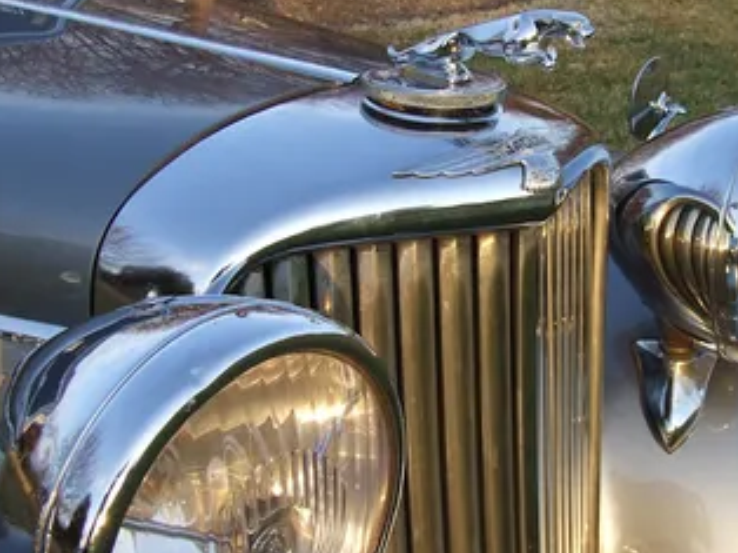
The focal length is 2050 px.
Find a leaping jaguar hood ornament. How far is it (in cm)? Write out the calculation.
Position in the image: (450, 74)
Opposite edges: (367, 107), (588, 20)
Span in pixels = √((588 - 367)² + (107 - 20)²) = 238 px
Actual span ≈ 16.3 cm
Depth = focal length × actual span / span in pixels = 2050 × 16.3 / 238 = 140.4 cm
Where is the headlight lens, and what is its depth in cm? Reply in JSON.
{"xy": [186, 504], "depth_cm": 112.1}
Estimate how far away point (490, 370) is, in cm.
135.2
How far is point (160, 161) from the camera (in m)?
1.290
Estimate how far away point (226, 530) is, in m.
1.144
